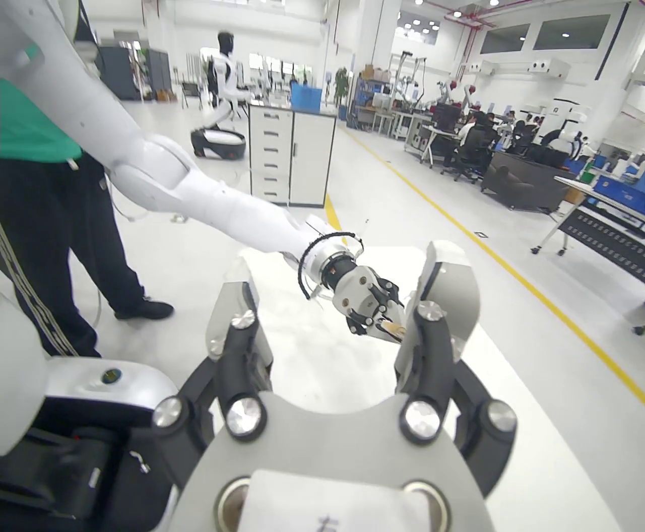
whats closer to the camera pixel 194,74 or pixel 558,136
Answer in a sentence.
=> Pixel 558,136 sits closer.
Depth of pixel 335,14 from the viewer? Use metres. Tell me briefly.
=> Depth: 5.66 m.
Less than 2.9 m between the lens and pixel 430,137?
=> No.
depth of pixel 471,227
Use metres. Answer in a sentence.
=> I'd estimate 2.83 m.
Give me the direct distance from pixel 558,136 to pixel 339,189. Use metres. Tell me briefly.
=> Looks like 3.26 m.
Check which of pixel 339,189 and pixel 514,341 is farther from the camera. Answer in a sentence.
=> Pixel 339,189 is further away.
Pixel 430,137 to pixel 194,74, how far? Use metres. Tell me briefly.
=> Around 6.20 m, point to point.
